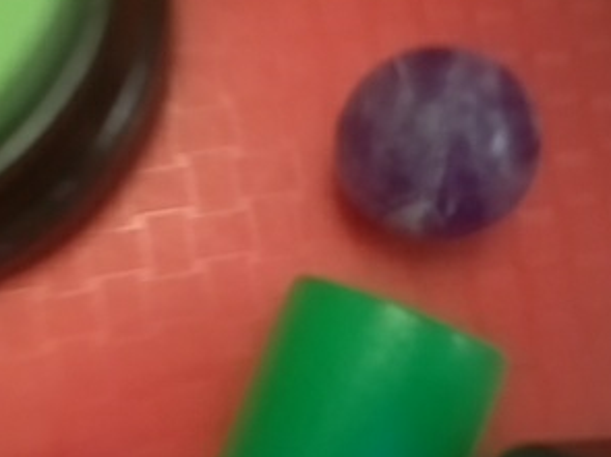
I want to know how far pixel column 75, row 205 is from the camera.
about 3.7in
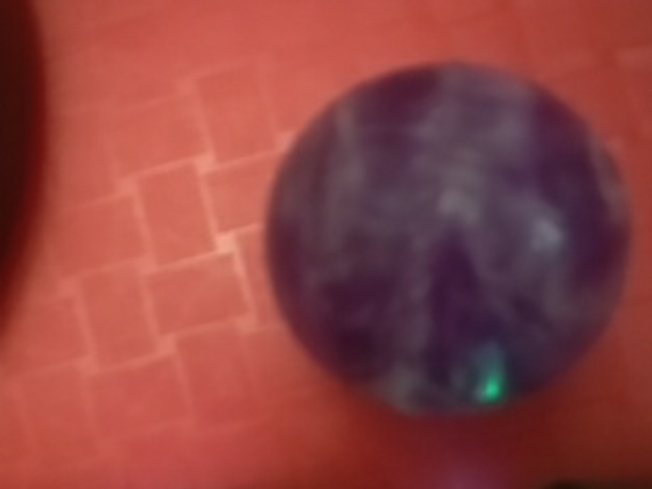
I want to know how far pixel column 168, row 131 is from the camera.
about 3.0in
